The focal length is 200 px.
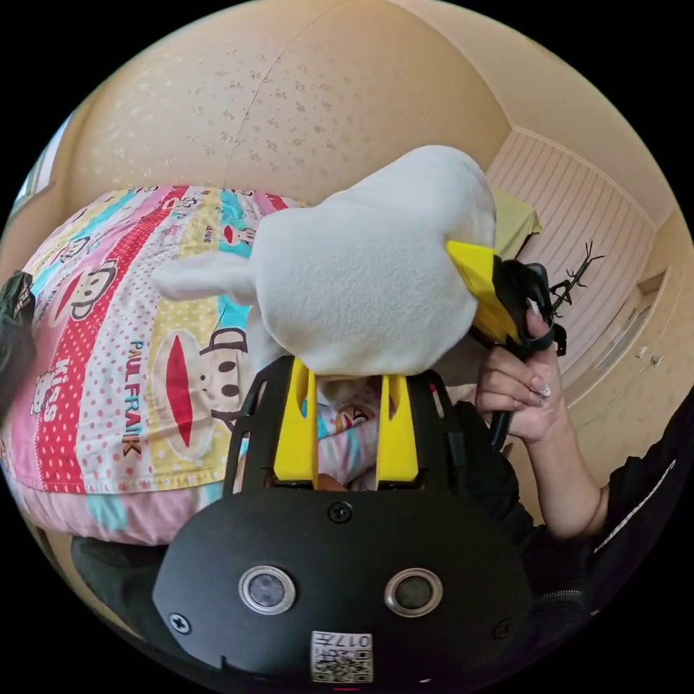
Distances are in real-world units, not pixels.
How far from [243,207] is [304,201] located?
69.4 cm

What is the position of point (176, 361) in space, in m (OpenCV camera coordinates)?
(-0.245, 0.010, 0.229)

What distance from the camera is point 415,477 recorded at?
6.2 centimetres

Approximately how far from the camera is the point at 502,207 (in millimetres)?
1451

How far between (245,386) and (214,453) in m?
0.101

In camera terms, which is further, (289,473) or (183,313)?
(183,313)

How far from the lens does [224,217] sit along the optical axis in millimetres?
653

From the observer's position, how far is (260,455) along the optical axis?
0.066 meters

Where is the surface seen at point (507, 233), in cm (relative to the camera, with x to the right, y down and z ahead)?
(160.0, -123.7, 148.8)

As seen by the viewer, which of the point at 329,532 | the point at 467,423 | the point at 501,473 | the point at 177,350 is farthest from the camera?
the point at 467,423

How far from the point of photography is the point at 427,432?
0.076 metres

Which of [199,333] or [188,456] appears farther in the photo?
[199,333]

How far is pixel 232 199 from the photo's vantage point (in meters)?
0.847

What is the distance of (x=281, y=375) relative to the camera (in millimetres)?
97

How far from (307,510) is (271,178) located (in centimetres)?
174.0

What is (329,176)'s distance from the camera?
48.70 inches

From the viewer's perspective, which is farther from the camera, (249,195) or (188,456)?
(249,195)

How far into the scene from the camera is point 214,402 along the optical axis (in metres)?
0.227

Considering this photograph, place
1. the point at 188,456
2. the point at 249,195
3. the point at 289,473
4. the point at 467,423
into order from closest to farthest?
the point at 289,473
the point at 188,456
the point at 467,423
the point at 249,195

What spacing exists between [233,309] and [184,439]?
252 mm

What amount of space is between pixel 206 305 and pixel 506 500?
706 mm

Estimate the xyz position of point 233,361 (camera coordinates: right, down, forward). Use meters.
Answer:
(-0.174, 0.010, 0.278)

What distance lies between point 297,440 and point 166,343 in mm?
305
